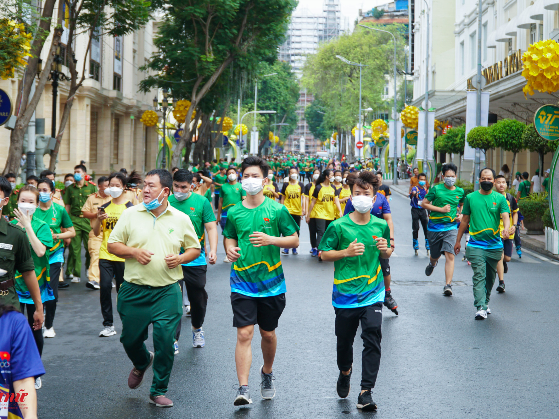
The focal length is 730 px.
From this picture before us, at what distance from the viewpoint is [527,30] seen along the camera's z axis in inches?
1136

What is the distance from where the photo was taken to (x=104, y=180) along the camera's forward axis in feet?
30.9

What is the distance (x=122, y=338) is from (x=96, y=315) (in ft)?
11.9

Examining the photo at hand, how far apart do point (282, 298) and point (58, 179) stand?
82.3ft

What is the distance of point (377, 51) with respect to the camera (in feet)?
221

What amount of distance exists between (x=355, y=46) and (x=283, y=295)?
212 feet

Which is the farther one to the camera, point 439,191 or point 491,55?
point 491,55

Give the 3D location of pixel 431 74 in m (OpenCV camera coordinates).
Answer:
(10.35, -9.21, 49.85)

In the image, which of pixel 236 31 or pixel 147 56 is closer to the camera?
pixel 236 31

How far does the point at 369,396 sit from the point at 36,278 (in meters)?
2.45

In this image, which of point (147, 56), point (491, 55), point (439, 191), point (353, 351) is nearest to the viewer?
point (353, 351)

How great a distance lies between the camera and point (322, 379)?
604 cm

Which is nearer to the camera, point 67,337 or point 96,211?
point 67,337

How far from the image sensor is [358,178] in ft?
21.6

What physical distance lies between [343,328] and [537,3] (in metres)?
23.0

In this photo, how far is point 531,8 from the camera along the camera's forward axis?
84.9ft

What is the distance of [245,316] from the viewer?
5314mm

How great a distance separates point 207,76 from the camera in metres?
27.6

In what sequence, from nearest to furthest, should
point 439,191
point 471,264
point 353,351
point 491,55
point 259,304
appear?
1. point 259,304
2. point 353,351
3. point 471,264
4. point 439,191
5. point 491,55

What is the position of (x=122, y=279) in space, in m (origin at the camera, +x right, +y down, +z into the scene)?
(-1.60, 0.71, 7.43)

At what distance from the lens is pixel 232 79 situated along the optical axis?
3065cm

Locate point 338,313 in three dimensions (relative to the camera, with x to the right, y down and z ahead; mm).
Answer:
(432, 770, 5388)

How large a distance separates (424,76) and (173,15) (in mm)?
28860
